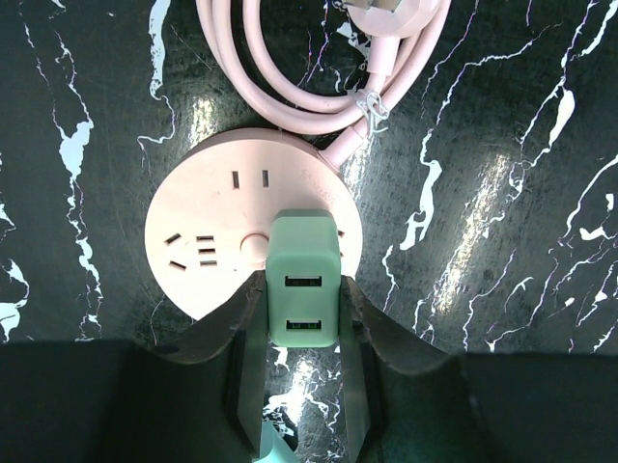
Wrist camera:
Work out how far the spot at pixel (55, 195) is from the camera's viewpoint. Around 18 centimeters.
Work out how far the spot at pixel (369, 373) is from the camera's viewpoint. Around 6 centimeters.
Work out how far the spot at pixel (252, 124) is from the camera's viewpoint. Around 18 centimeters.
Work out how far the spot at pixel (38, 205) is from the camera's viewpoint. Around 19 centimeters.
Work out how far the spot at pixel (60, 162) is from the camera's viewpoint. Around 18 centimeters.
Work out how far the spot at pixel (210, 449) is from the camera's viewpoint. Around 6 centimeters.
